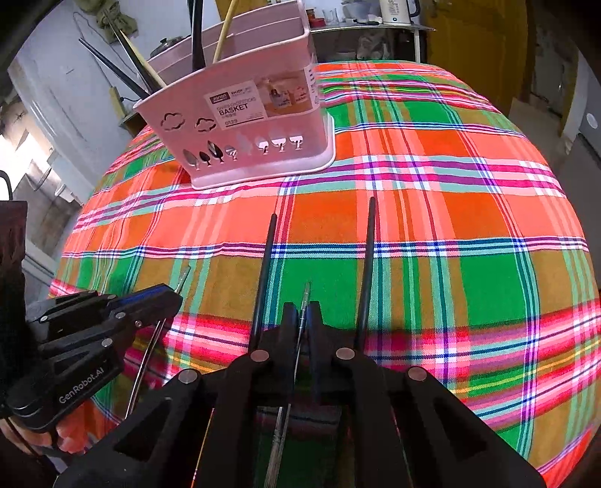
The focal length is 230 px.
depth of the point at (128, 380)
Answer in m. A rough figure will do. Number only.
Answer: 0.13
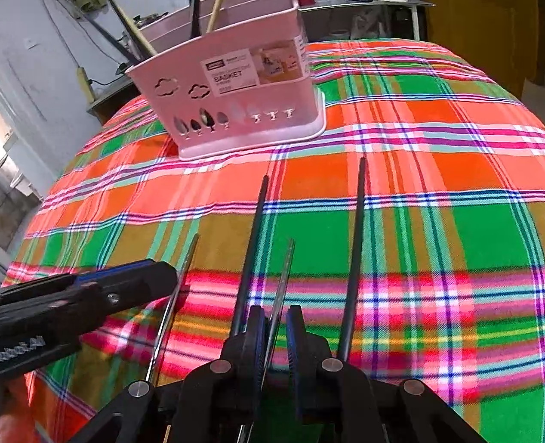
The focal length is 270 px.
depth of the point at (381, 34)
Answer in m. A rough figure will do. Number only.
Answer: 1.16
